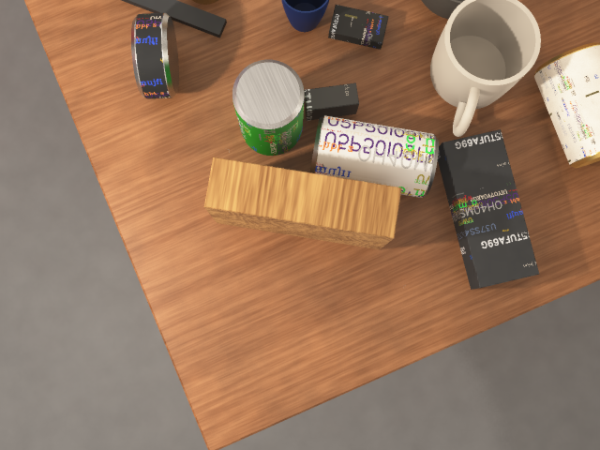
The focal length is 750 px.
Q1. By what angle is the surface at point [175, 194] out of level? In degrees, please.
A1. 0

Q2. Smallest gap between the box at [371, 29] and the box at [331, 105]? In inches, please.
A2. 2.2

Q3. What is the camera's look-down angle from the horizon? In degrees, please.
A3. 83

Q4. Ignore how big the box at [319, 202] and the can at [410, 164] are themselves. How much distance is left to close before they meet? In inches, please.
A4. 0.4

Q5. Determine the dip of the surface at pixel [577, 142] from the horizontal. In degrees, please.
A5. 61

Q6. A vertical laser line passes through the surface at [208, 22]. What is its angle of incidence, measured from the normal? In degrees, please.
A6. 0

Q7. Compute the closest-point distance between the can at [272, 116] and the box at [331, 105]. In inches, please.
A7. 0.2

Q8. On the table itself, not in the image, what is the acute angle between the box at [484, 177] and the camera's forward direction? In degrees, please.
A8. 18

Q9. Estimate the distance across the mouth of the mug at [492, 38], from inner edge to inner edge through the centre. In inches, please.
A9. 3.2

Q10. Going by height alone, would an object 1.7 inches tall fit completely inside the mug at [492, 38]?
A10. yes

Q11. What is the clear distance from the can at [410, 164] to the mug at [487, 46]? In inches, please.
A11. 0.7

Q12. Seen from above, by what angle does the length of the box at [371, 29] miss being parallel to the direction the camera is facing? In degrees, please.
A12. 82

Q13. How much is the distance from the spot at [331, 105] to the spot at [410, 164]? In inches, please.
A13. 4.1

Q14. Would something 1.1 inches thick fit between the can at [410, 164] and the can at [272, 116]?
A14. no

